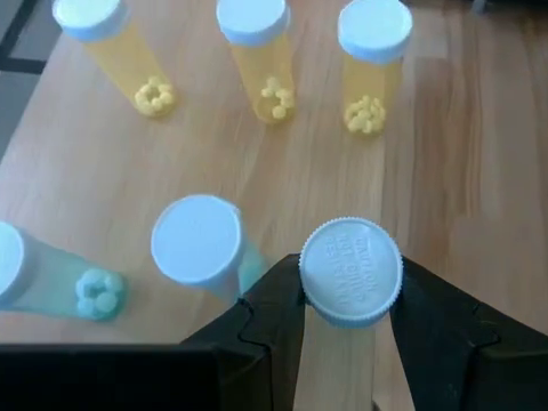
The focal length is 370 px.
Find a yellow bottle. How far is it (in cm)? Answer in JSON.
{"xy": [94, 21], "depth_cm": 13.6}
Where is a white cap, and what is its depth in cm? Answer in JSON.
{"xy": [351, 263], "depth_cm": 9.2}
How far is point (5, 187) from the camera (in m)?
0.178
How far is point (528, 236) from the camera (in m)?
0.303
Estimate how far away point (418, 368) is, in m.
0.082
